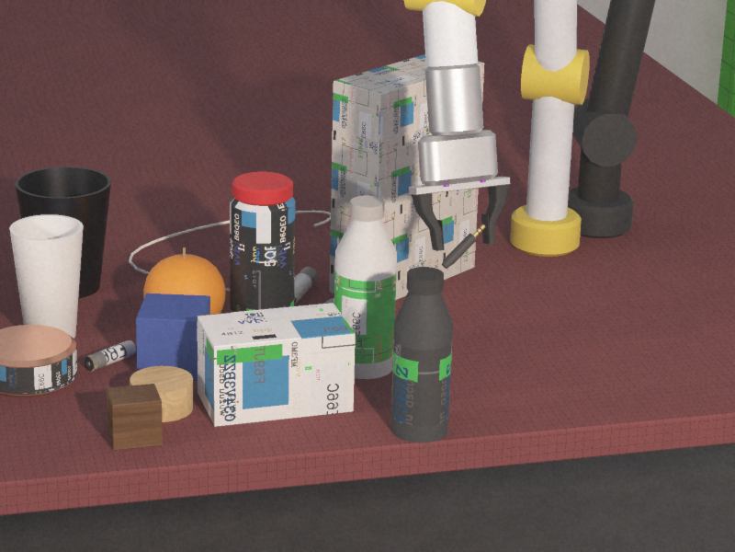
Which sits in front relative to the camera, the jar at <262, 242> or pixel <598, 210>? The jar at <262, 242>.
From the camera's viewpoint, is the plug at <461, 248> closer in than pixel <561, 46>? Yes.
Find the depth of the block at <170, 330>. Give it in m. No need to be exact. Approximately 1.7 meters.
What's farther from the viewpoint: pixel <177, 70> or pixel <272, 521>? Pixel <272, 521>.
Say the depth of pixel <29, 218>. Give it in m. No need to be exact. Approximately 1.8 meters.
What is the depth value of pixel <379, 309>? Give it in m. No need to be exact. Approximately 1.7 meters.
